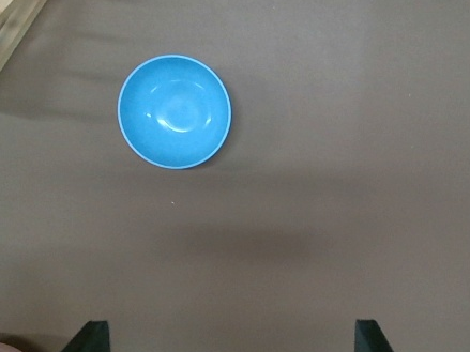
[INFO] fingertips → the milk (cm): Not visible.
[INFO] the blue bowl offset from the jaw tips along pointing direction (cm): 37.5
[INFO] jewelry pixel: Not found.
